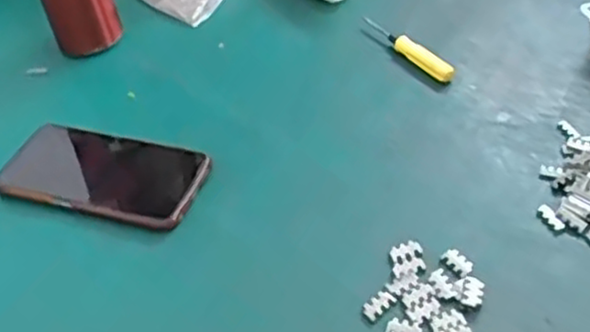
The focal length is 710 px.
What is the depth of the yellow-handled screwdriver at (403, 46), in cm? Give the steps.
Edge pixels: (365, 16), (452, 79)
Actual size across the line of sight ≈ 10.1 cm
Size in pixels = √((452 − 365)² + (79 − 16)²) = 107 px
Depth = focal length × actual size ÷ size in pixels = 710 × 10.1 ÷ 107 = 67.0 cm
